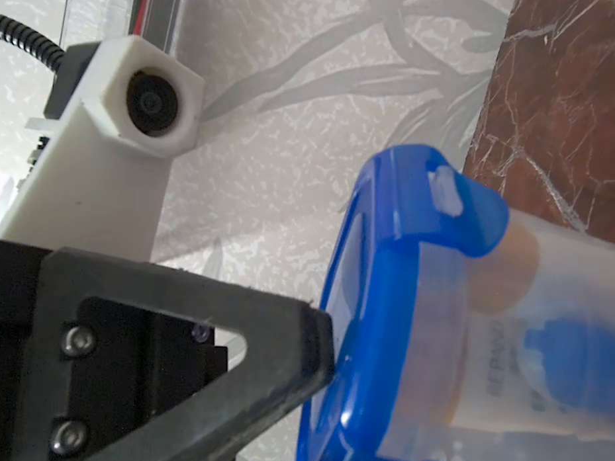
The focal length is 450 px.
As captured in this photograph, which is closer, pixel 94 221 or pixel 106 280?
pixel 106 280

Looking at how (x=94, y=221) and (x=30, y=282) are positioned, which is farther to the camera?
(x=94, y=221)

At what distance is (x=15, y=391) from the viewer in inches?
5.01

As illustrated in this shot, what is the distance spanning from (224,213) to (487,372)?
49.0 cm

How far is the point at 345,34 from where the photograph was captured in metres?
0.497

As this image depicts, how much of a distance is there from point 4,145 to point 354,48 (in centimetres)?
39.5

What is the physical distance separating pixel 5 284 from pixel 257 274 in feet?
1.460

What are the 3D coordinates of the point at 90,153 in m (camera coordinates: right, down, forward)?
(-0.070, -0.024, 0.160)

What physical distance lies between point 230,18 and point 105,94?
0.389m

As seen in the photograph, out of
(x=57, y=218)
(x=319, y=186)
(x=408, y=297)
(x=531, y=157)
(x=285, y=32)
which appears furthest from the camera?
(x=319, y=186)

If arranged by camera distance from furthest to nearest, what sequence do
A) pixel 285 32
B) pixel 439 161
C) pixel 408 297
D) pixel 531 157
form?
1. pixel 285 32
2. pixel 531 157
3. pixel 439 161
4. pixel 408 297

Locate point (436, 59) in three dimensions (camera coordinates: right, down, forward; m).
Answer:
(0.151, -0.184, 0.498)

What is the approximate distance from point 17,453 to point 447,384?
0.103 metres

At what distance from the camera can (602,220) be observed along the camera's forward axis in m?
0.225

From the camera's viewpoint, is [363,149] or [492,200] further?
[363,149]

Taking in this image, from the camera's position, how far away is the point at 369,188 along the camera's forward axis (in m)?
0.104

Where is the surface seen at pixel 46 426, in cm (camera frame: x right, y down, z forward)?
(-6.1, 4.3, 11.7)

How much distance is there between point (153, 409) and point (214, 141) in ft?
1.410

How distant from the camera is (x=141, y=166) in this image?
6.79 inches

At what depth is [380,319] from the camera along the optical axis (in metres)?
0.080

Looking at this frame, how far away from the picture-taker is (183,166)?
21.26 inches

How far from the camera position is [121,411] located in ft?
0.412

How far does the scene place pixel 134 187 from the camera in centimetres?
17.2
